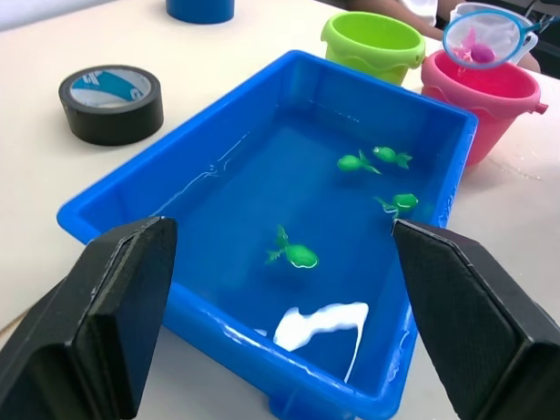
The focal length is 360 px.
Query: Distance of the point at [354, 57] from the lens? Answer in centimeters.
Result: roughly 36 centimeters
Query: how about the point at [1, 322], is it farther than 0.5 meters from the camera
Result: no
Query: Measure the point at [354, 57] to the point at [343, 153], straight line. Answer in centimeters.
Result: roughly 10 centimeters
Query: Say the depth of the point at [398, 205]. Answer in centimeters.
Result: roughly 31 centimeters
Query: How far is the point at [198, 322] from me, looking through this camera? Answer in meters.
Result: roughly 0.16 meters
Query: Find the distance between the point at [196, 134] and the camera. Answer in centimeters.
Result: roughly 25 centimeters
